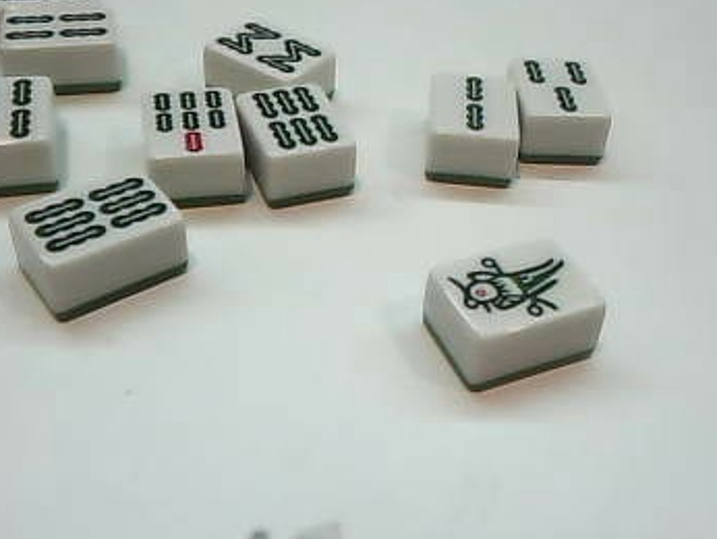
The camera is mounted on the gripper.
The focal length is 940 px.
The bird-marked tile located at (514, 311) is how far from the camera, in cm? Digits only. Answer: 26.4
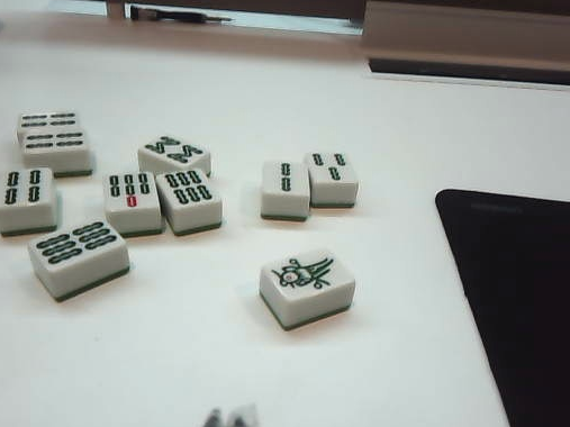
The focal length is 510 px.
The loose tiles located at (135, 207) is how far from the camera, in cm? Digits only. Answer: 31.0
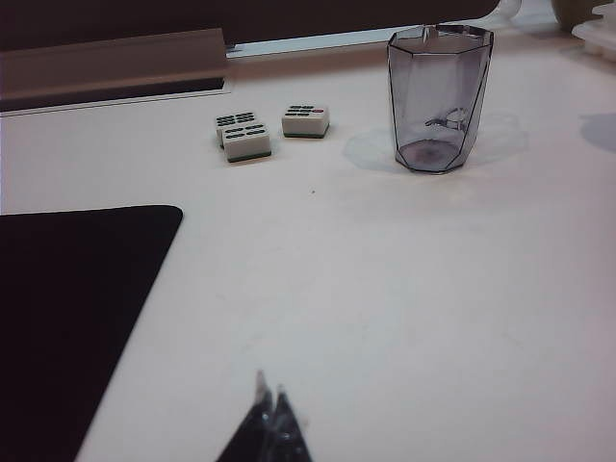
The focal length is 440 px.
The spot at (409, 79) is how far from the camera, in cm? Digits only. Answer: 33.5
